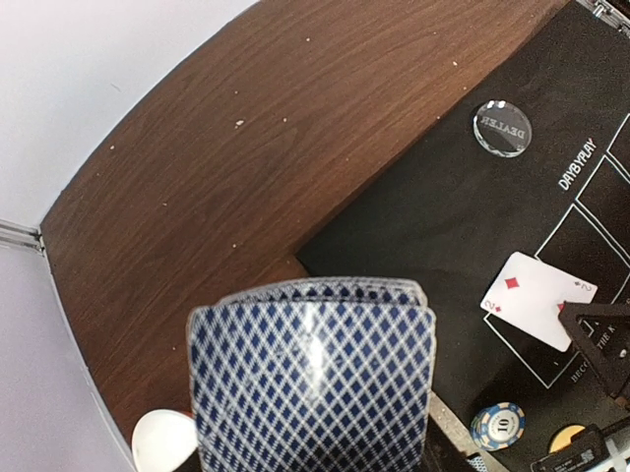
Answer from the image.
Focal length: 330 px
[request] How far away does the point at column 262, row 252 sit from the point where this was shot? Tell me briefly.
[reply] The point at column 262, row 252 appears at a camera distance of 31.5 cm.
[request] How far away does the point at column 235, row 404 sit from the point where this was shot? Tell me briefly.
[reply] The point at column 235, row 404 appears at a camera distance of 6.2 cm.
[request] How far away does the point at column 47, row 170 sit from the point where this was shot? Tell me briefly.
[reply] The point at column 47, row 170 appears at a camera distance of 37.9 cm.
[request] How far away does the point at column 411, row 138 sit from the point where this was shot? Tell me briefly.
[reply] The point at column 411, row 138 appears at a camera distance of 30.5 cm.
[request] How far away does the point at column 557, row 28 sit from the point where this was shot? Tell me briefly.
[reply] The point at column 557, row 28 appears at a camera distance of 28.6 cm.
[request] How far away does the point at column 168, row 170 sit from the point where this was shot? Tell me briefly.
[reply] The point at column 168, row 170 appears at a camera distance of 36.1 cm.
